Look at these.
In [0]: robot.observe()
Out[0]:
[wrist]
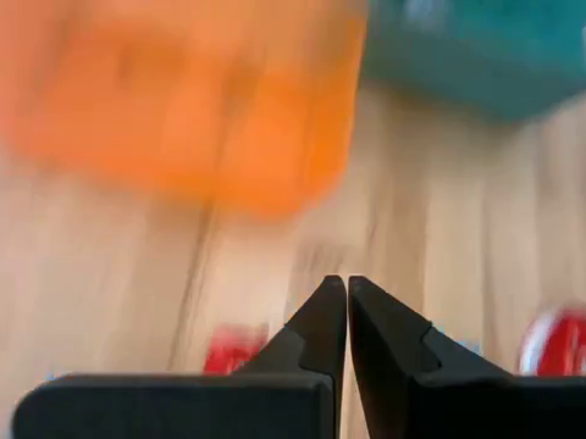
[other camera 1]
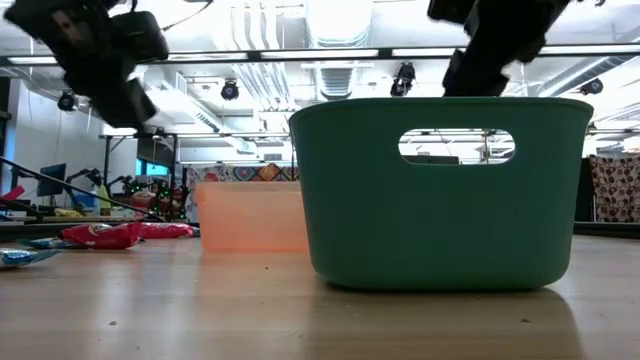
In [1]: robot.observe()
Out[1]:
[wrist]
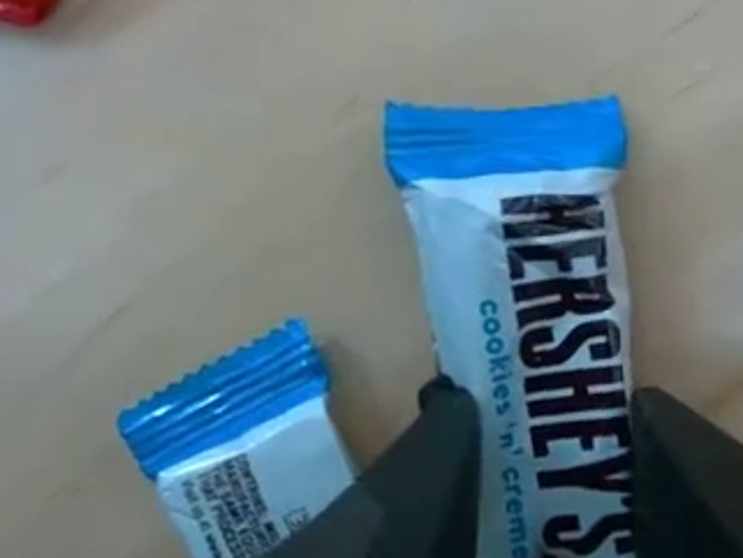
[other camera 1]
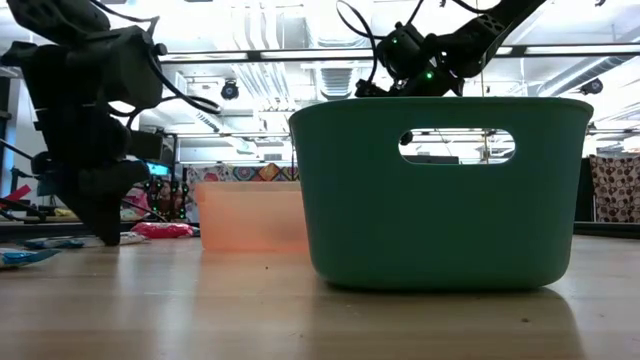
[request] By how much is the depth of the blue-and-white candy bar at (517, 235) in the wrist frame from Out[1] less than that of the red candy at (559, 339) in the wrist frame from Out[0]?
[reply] 6.1 in
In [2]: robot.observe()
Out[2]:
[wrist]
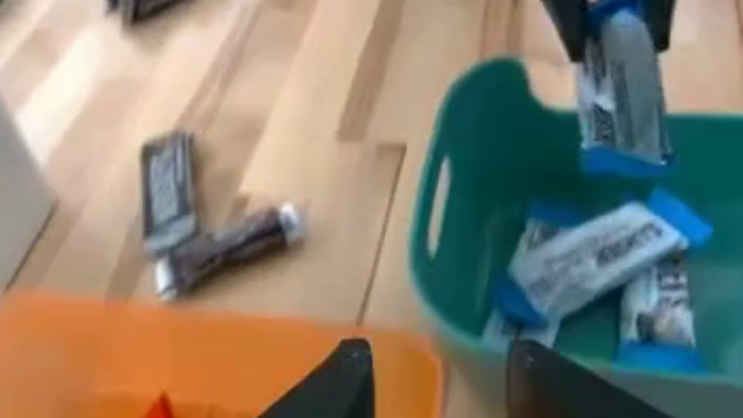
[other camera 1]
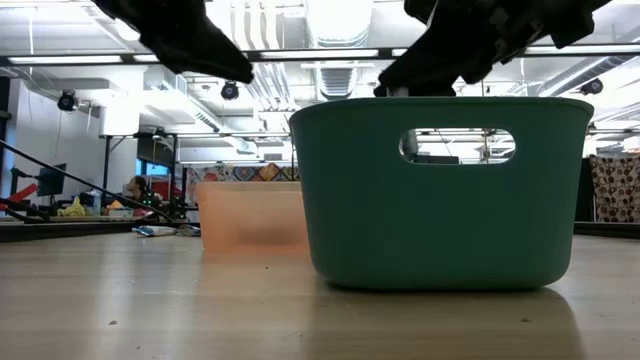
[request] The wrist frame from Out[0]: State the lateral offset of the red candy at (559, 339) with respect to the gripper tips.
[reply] 5.8 in to the right
